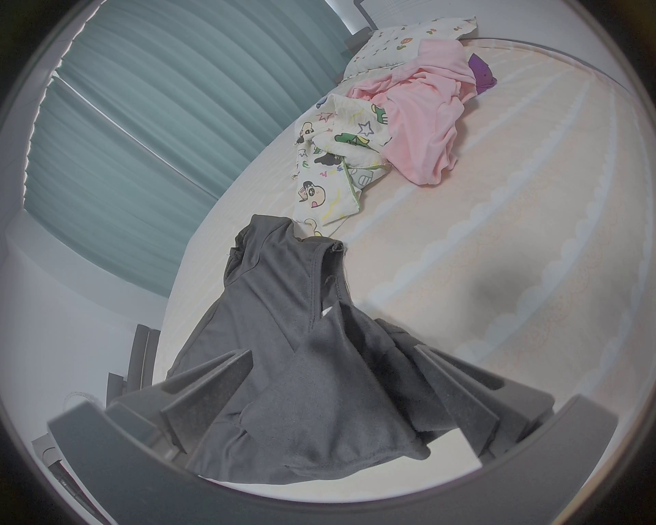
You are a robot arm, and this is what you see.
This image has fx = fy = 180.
### How far are point (213, 274) and point (473, 212) from each other? Report lengths in centimeters.
~52.9cm.

### How far into the scene is point (473, 212), counting from the camera? Report lengths in centimeters.
~12.4cm.

### Is distance camera to point (231, 373) smaller than 13cm? (Y/N)
Y.

### Please report the distance between the lens and point (213, 274). Report lengths in centimeters.
~42.2cm.

### Which one is more in the foreground, point (345, 173) or point (252, 160)?
Point (345, 173).

### Which of point (288, 208) and point (486, 270) is at the front, depth-wise?
Point (486, 270).

